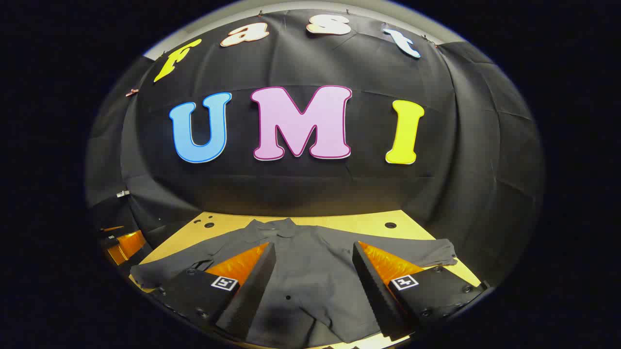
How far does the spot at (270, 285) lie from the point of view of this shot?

Around 12.6 inches.

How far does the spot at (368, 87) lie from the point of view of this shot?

Around 20.0 inches.

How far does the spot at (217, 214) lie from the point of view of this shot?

Around 29.2 inches.

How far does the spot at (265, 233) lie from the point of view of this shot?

Around 23.3 inches.

